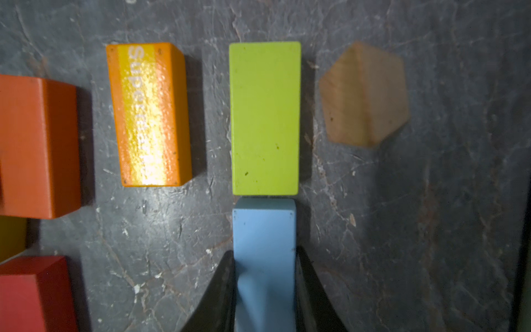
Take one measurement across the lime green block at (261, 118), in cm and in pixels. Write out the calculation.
Real size ≈ 2.9 cm
Edges: (230, 118), (299, 118)
Size in pixels = 299 - 230 = 69 px
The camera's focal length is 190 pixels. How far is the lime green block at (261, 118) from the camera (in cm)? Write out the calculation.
Distance = focal length × real size / size in pixels = 190 × 2.9 / 69 = 8.0 cm
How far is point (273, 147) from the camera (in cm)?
7.9
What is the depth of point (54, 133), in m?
0.085
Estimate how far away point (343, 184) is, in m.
0.096
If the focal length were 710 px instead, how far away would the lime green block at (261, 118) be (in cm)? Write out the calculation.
Distance = focal length × real size / size in pixels = 710 × 2.9 / 69 = 29.8 cm
